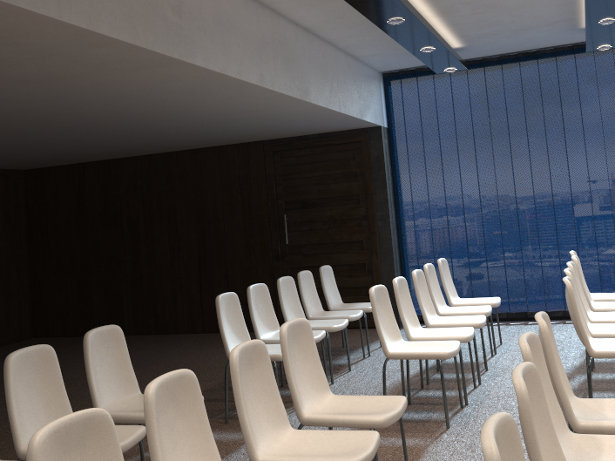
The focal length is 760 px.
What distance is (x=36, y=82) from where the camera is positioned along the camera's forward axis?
4.98m

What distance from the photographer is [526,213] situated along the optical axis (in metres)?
9.02

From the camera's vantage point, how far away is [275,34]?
20.4 ft

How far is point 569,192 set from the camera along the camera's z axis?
348 inches

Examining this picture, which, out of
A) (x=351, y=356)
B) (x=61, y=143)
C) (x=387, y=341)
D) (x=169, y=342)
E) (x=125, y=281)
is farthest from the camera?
(x=125, y=281)

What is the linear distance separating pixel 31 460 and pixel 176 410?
2.60ft

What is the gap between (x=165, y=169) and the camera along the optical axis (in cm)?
1037

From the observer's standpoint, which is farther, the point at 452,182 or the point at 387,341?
the point at 452,182

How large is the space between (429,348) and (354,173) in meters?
4.40

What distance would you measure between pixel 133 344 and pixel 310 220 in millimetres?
2732

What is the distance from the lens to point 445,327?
20.7ft

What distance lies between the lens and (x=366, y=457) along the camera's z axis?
3137mm

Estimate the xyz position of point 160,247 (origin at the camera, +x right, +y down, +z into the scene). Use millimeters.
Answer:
(-2003, 219, 10440)

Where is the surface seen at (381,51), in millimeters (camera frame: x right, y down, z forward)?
(809, -1958, 8248)

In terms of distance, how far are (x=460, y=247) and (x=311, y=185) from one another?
1.99m

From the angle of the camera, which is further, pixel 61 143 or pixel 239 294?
pixel 239 294

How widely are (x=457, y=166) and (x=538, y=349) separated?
20.8 ft

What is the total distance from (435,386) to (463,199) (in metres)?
3.51

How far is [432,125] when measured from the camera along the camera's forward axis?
30.7 feet

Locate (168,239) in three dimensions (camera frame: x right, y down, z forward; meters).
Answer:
(-1.89, 0.11, 10.39)

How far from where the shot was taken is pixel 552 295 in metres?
8.96

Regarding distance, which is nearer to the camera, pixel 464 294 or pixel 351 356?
pixel 351 356

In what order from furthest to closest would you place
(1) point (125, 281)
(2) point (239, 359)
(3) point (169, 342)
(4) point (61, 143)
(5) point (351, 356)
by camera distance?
(1) point (125, 281)
(3) point (169, 342)
(4) point (61, 143)
(5) point (351, 356)
(2) point (239, 359)
